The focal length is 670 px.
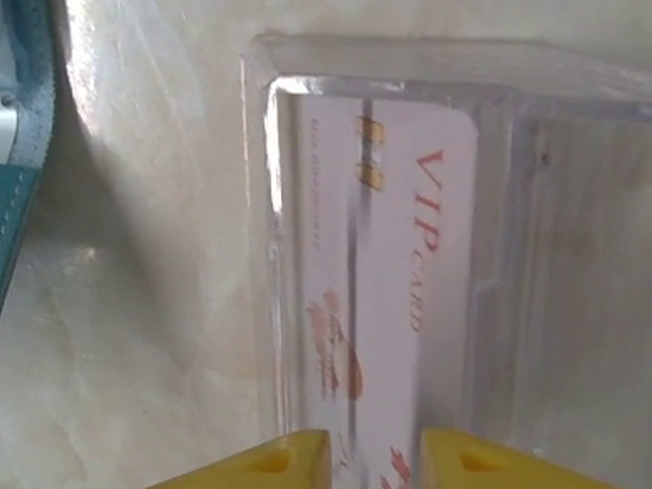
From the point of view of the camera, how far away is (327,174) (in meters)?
0.13

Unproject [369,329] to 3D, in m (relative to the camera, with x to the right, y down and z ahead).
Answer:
(0.008, 0.015, 0.121)

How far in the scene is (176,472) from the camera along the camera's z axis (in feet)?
0.60

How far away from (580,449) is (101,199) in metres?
0.13

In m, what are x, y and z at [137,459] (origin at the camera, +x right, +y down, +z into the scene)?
(-0.050, 0.057, 0.183)

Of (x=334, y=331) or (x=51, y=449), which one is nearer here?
(x=334, y=331)

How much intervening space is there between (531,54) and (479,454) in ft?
0.26

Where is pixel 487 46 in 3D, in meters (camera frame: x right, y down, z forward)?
(0.032, -0.039, 0.126)

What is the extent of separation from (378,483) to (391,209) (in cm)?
5.7

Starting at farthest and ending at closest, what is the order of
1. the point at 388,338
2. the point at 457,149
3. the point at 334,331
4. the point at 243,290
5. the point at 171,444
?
1. the point at 171,444
2. the point at 243,290
3. the point at 334,331
4. the point at 388,338
5. the point at 457,149

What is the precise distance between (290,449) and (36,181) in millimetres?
90

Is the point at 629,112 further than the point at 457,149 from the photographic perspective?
Yes

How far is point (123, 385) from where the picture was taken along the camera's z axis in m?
0.17

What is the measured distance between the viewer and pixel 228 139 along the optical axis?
0.14 m

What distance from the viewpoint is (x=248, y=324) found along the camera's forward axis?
0.527 feet

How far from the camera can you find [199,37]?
0.14 meters

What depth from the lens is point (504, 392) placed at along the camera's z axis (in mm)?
153

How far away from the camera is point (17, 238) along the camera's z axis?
140mm

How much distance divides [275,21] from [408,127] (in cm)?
5.1

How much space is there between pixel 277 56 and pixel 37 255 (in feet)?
0.26

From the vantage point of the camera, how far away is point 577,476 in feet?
0.25

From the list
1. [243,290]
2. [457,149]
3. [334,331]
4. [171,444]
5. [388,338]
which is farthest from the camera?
[171,444]

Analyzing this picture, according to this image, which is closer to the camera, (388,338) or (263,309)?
(388,338)
